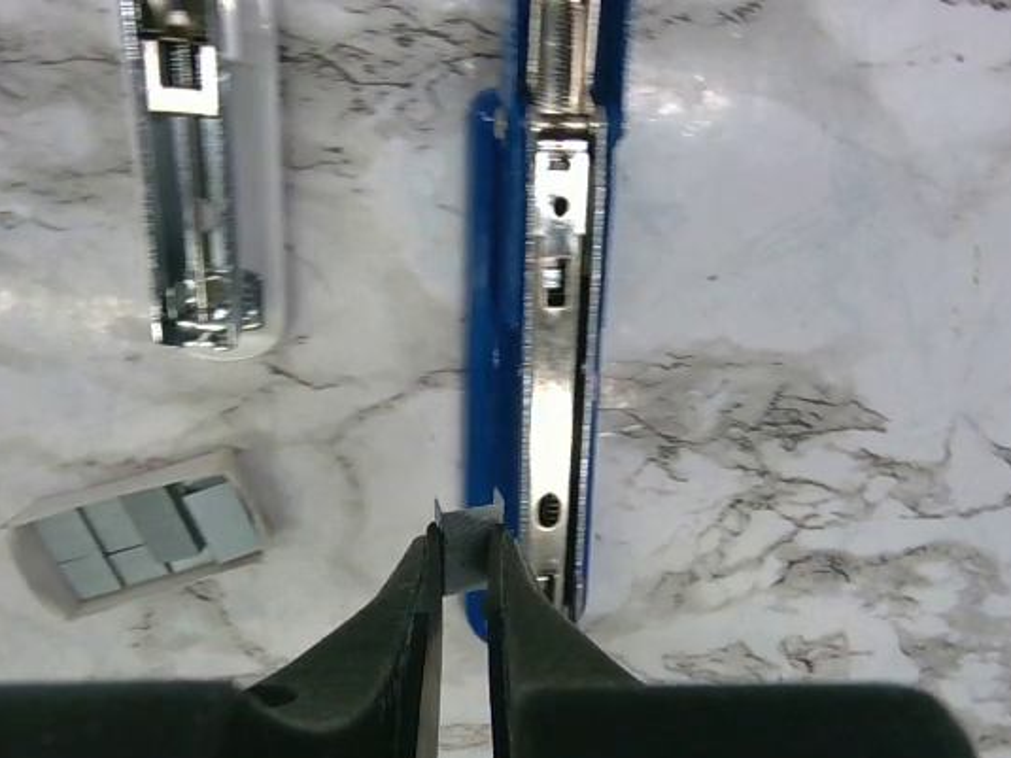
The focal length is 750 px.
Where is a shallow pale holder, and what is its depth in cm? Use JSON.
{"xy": [38, 568], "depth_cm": 19.0}
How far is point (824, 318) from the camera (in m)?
0.200
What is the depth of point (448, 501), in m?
0.208
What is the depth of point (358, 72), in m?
0.159
